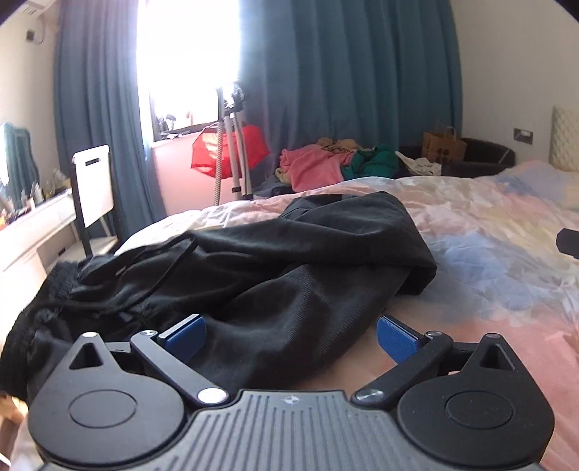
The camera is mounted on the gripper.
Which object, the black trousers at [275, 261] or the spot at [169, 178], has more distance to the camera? The spot at [169, 178]
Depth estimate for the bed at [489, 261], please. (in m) 0.41 metres
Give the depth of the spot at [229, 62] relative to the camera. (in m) 1.44 metres
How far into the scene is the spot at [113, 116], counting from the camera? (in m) 1.37 metres
